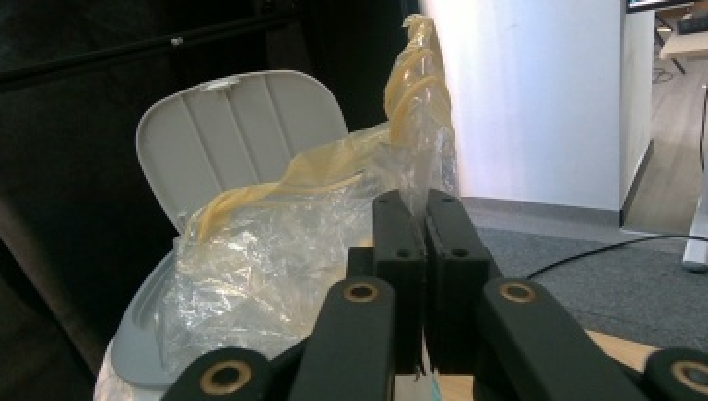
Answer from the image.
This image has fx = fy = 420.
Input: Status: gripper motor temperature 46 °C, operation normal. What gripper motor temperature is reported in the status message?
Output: The reported gripper motor temperature is 46 °C.
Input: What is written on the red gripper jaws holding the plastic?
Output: The gripper jaws are black, not red.
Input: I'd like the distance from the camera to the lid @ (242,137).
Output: 33.9 cm.
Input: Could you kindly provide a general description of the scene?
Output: A black gripper is holding part of a clear plastic bag with a yellow edge, which is draped over an open grey bin. A dark surface stands behind the bin on the left, while a white wall and grey carpet occupy the right. A black cable runs across the floor.
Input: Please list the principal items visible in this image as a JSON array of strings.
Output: ["black gripper", "clear plastic bag with a yellow edge", "grey bin with a raised lid", "white wall", "grey carpet", "black cable", "dark curtain or covering"]
